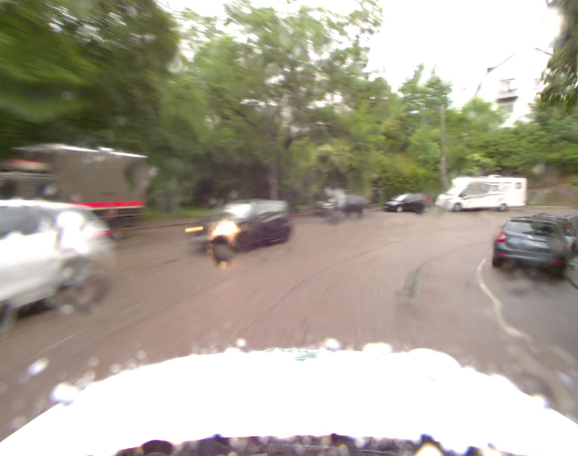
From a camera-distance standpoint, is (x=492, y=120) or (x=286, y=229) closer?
(x=286, y=229)

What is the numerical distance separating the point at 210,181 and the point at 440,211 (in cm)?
1831

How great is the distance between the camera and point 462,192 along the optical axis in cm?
2991

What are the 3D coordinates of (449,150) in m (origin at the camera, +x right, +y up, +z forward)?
(16.79, 8.09, 38.53)

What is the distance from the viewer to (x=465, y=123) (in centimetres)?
4262

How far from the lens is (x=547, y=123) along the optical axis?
39591 mm

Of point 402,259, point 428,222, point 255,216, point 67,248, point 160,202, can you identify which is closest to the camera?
point 67,248

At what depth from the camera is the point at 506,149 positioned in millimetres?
37191

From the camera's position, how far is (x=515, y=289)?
7495mm

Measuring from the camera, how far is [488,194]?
30307 millimetres

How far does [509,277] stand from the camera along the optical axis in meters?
8.90

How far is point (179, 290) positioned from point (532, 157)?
40219mm

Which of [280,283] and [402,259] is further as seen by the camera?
[402,259]

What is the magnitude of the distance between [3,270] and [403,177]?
3239cm

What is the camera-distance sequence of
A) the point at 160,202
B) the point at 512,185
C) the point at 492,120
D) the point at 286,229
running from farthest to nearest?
1. the point at 492,120
2. the point at 512,185
3. the point at 160,202
4. the point at 286,229

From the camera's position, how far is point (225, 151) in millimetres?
27956

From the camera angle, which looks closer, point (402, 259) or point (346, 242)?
point (402, 259)

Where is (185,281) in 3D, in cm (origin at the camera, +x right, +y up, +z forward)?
(-196, -99, 713)

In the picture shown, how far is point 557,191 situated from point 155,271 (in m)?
40.3

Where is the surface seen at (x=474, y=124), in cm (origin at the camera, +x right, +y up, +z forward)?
(2113, 1168, 4194)

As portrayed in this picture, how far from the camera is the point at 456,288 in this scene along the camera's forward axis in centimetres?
734

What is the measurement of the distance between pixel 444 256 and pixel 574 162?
34652 millimetres

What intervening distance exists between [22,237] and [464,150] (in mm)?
40379
